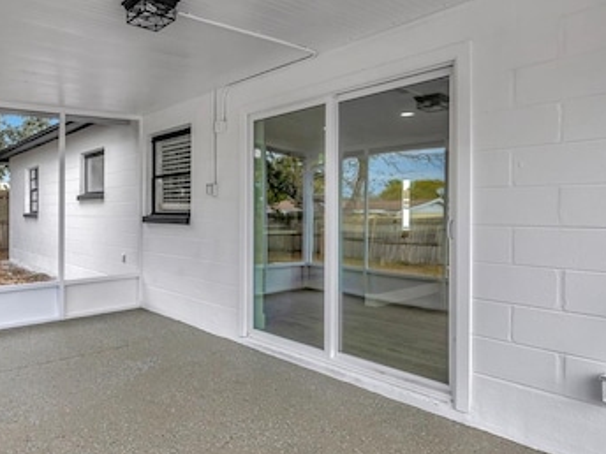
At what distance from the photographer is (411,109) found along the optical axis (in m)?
3.64

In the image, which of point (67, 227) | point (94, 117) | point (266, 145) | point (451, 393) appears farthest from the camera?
point (67, 227)

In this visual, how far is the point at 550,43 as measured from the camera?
9.39 feet

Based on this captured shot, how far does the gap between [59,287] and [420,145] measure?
4060 millimetres

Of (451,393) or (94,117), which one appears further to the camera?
(94,117)

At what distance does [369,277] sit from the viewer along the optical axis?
13.7 ft

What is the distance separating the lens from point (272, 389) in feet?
11.5

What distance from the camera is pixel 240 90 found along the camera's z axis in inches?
181

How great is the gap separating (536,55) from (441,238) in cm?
129

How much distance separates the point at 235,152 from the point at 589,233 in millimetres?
2906

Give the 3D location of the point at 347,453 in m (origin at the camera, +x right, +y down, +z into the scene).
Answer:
(0.21, 1.19, 2.68)

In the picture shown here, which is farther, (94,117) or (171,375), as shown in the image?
(94,117)

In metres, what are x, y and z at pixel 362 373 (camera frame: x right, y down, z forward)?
(0.40, 1.09, 3.76)

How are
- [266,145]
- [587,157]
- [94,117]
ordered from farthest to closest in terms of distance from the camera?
[94,117] > [266,145] > [587,157]

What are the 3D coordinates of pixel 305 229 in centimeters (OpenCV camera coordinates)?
(-1, 2, 426)

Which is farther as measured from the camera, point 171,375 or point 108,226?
point 108,226

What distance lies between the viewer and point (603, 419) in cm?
274

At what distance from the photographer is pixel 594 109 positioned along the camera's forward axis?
274cm

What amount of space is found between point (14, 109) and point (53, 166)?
216cm

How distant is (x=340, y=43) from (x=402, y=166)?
1028 millimetres

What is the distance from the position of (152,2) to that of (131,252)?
3.90 meters

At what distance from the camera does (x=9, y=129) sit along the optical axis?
6.20 metres

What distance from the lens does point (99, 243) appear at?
6.26 m
